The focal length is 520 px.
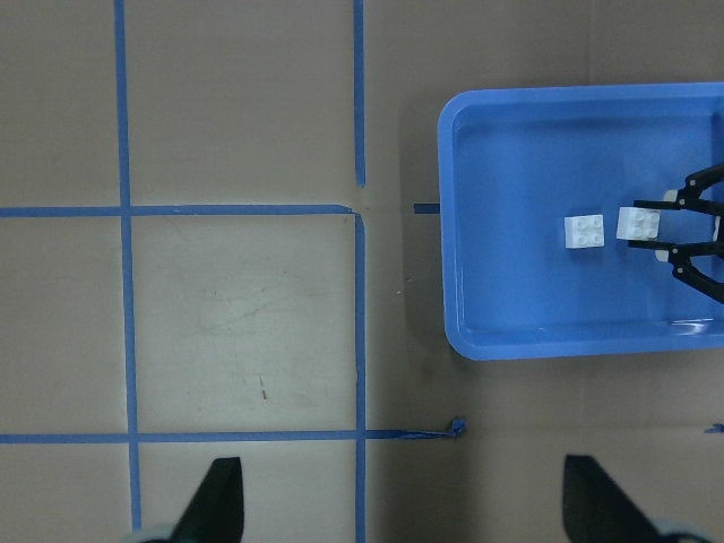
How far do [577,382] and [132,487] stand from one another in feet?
1.601

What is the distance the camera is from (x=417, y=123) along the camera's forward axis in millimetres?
538

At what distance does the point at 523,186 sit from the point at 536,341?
160 mm

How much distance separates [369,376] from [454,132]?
0.266 meters

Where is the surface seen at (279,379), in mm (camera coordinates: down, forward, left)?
(115, 553, 92)

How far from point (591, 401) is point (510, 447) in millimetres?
100

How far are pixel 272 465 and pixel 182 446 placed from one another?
9.7cm

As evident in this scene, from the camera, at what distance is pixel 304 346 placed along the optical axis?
551mm

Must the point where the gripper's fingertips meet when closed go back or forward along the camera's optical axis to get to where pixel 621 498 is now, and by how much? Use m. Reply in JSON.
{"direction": "back", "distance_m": 0.040}

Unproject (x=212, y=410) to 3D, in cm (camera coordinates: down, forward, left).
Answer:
(14.8, 55.3, 16.4)

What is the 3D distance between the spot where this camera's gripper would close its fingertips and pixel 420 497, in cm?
44.7

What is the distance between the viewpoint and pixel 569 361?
559mm

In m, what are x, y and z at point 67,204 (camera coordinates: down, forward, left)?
(-0.068, 0.536, 0.308)

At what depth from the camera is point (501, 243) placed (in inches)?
21.55

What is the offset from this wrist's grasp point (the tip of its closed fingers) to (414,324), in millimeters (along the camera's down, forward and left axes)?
(-2, 392, -38)

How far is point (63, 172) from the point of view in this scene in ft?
1.752

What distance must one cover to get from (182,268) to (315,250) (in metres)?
0.138

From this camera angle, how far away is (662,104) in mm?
527

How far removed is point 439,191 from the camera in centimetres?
51.3

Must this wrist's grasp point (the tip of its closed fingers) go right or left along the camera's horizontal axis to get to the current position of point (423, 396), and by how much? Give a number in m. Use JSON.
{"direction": "right", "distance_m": 0.049}

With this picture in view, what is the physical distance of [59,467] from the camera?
553mm

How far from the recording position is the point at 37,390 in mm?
547
